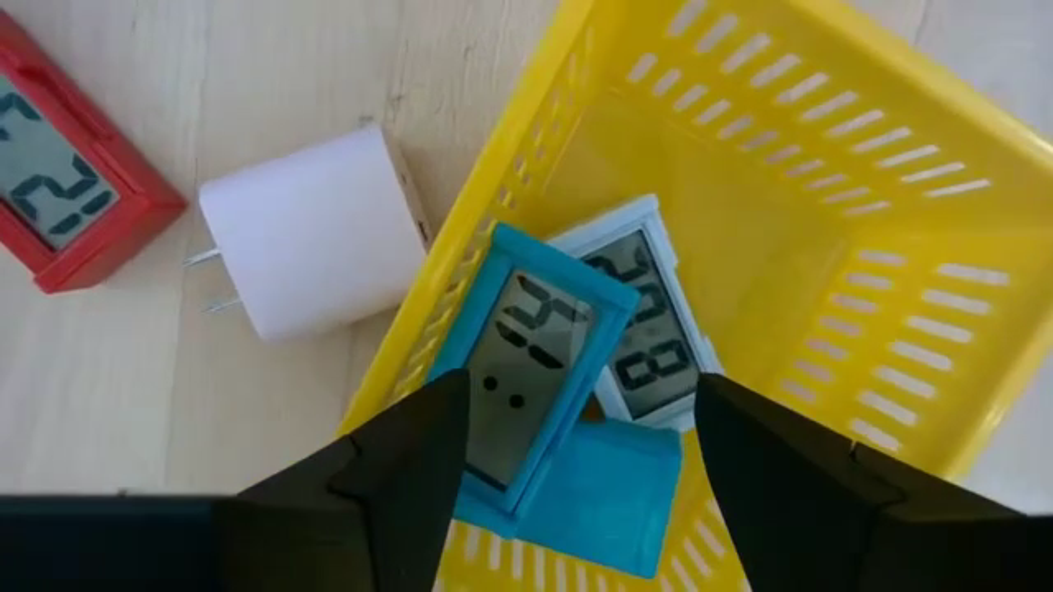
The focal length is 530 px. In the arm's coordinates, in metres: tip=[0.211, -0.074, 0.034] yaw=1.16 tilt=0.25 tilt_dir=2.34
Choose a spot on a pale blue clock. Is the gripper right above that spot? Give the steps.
Pale blue clock: pixel (649, 336)
Where the gripper would land: (575, 385)
Gap right in the image ≈ 0.022 m
Gap up in the image ≈ 0.006 m
Image right, in the arm's axes = (cos(yaw), sin(yaw)) = (cos(1.16), sin(1.16)) = (0.399, 0.917)
Image up, in the arm's axes = (-sin(yaw), cos(yaw)) = (-0.917, 0.399)
Move = gap right · image right + gap up · image up = 0.022 · (0.399, 0.917) + 0.006 · (-0.917, 0.399) = (0.003, 0.023) m
New position = tip + move = (0.211, -0.074) + (0.003, 0.023) = (0.214, -0.051) m
Length of the move = √(0.003² + 0.023²) = 0.023 m
Lined up (within 0.02 m)? 0.023 ≥ 0.02, so no
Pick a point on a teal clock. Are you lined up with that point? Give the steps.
Teal clock: pixel (527, 370)
Where the gripper would land: (575, 385)
Gap right in the image ≈ -0.010 m
Gap up in the image ≈ 0.003 m
Image right, in the arm's axes = (cos(yaw), sin(yaw)) = (cos(1.16), sin(1.16)) = (0.399, 0.917)
Image up, in the arm's axes = (-sin(yaw), cos(yaw)) = (-0.917, 0.399)
Move = gap right · image right + gap up · image up = -0.010 · (0.399, 0.917) + 0.003 · (-0.917, 0.399) = (-0.007, -0.008) m
New position = tip + move = (0.211, -0.074) + (-0.007, -0.008) = (0.204, -0.082) m
Length of the move = √((-0.007)² + (-0.008)²) = 0.011 m
Lined up (within 0.02 m)? 0.011 < 0.02, so yes
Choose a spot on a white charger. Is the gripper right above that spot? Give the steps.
White charger: pixel (313, 231)
Where the gripper would land: (575, 385)
Gap right in the image ≈ -0.056 m
Gap up in the image ≈ 0.034 m
Image right, in the arm's axes = (cos(yaw), sin(yaw)) = (cos(1.16), sin(1.16)) = (0.399, 0.917)
Image up, in the arm's axes = (-sin(yaw), cos(yaw)) = (-0.917, 0.399)
Move = gap right · image right + gap up · image up = -0.056 · (0.399, 0.917) + 0.034 · (-0.917, 0.399) = (-0.054, -0.038) m
New position = tip + move = (0.211, -0.074) + (-0.054, -0.038) = (0.157, -0.112) m
Length of the move = √((-0.054)² + (-0.038)²) = 0.066 m
Lined up (within 0.02 m)? 0.066 ≥ 0.02, so no
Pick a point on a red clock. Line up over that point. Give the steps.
Red clock: pixel (68, 181)
Where the gripper would land: (575, 385)
Gap right in the image ≈ -0.117 m
Gap up in the image ≈ 0.046 m
Image right, in the arm's axes = (cos(yaw), sin(yaw)) = (cos(1.16), sin(1.16)) = (0.399, 0.917)
Image up, in the arm's axes = (-sin(yaw), cos(yaw)) = (-0.917, 0.399)
Move = gap right · image right + gap up · image up = -0.117 · (0.399, 0.917) + 0.046 · (-0.917, 0.399) = (-0.089, -0.089) m
New position = tip + move = (0.211, -0.074) + (-0.089, -0.089) = (0.122, -0.163) m
Length of the move = √((-0.089)² + (-0.089)²) = 0.126 m
Already lined up (within 0.02 m)? 0.126 ≥ 0.02, so no
